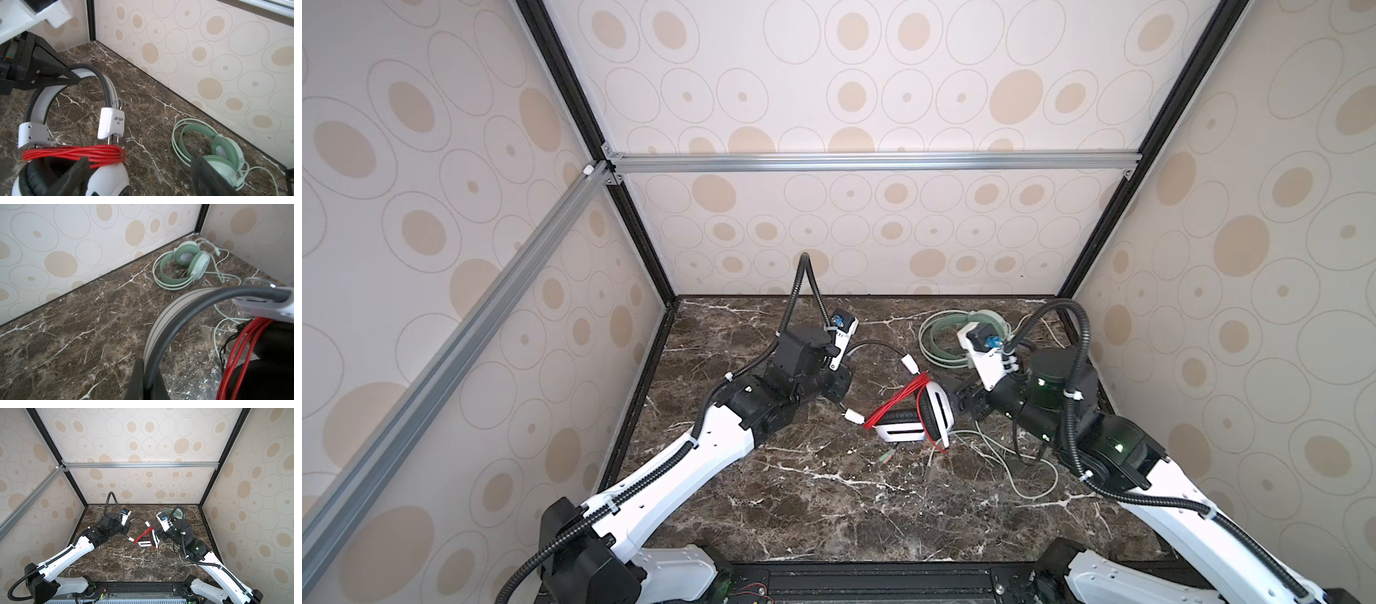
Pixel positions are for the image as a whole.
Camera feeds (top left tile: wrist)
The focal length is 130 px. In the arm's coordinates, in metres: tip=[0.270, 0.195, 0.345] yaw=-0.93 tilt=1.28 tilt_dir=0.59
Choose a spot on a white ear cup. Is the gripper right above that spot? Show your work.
White ear cup: pixel (108, 180)
Going straight down, the gripper lands at: (126, 187)
Error right in the picture ≈ -0.021 m
Error up in the picture ≈ 0.003 m
Picture right, in the arm's axes = (cos(yaw), sin(yaw)) = (cos(-0.93), sin(-0.93)) = (0.598, -0.802)
Picture up, in the arm's axes = (-sin(yaw), cos(yaw)) = (0.802, 0.598)
Move = error right · picture right + error up · picture up = -0.021 · (0.598, -0.802) + 0.003 · (0.802, 0.598) = (-0.010, 0.019) m
Target = tip + move = (0.270, 0.195) + (-0.010, 0.019) = (0.260, 0.214) m
Distance to move = √((-0.010)² + 0.019²) = 0.021 m
Lined up (within 0.02 m)? 0.021 ≥ 0.02, so no
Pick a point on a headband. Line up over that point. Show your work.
Headband: pixel (43, 98)
Going straight down, the gripper lands at: (126, 187)
Error right in the picture ≈ -0.151 m
Error up in the picture ≈ 0.116 m
Picture right, in the arm's axes = (cos(yaw), sin(yaw)) = (cos(-0.93), sin(-0.93)) = (0.598, -0.802)
Picture up, in the arm's axes = (-sin(yaw), cos(yaw)) = (0.802, 0.598)
Move = error right · picture right + error up · picture up = -0.151 · (0.598, -0.802) + 0.116 · (0.802, 0.598) = (0.003, 0.190) m
Target = tip + move = (0.270, 0.195) + (0.003, 0.190) = (0.273, 0.385) m
Distance to move = √(0.003² + 0.190²) = 0.190 m
Lined up before moving (within 0.02 m)? 0.190 ≥ 0.02, so no
